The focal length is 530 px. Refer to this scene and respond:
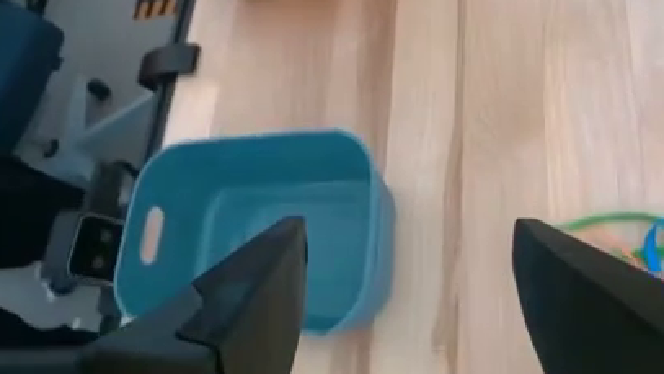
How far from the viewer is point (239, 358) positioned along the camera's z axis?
6.7 cm

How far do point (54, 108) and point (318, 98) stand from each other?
5.334 feet

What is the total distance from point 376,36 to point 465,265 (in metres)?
0.167

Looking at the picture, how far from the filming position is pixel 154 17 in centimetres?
179.4

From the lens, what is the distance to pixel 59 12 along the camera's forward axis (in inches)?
80.72

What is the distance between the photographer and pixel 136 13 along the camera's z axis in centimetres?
184.0

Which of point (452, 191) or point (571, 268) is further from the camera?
point (452, 191)

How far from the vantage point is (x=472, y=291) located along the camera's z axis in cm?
28.0

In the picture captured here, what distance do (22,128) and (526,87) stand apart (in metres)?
1.122

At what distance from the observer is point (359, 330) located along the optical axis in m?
0.301

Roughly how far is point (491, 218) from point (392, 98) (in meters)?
0.101

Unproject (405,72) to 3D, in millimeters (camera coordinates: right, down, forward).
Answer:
(48, -74, 337)

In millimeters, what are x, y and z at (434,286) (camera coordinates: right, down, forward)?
(56, 54, 289)

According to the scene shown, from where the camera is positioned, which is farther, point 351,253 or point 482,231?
point 351,253

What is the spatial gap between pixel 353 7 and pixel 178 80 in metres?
0.154

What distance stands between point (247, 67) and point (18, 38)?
3.028ft

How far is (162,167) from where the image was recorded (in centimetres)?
32.6

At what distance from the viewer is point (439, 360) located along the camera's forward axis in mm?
277

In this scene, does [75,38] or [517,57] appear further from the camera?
[75,38]

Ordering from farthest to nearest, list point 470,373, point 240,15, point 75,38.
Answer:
point 75,38
point 240,15
point 470,373

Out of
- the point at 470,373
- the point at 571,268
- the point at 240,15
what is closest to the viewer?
the point at 571,268

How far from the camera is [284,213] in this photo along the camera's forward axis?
343mm

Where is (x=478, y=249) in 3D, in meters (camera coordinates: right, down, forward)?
(0.080, 0.033, 0.284)
